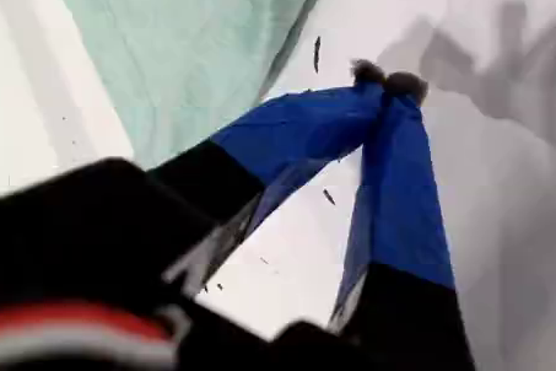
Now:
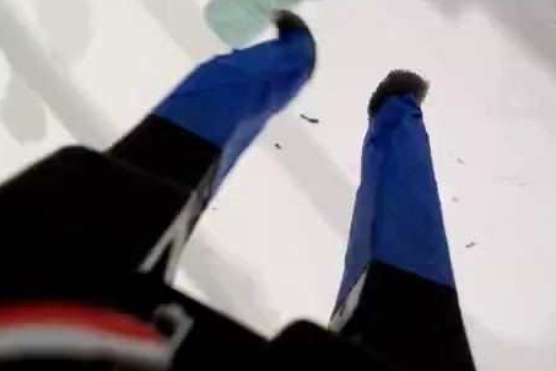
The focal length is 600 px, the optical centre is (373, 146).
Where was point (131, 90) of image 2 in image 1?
out of view
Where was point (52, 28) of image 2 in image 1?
out of view
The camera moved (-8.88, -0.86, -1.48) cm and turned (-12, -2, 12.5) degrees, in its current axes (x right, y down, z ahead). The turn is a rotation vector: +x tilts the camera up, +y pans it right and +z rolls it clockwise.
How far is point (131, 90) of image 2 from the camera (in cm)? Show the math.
Match in image 1: out of view, so can't triangulate
Depth by eye ≈ 38.5 cm
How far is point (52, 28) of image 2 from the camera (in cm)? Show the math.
Match in image 1: out of view, so can't triangulate
Depth by eye ≈ 40.0 cm
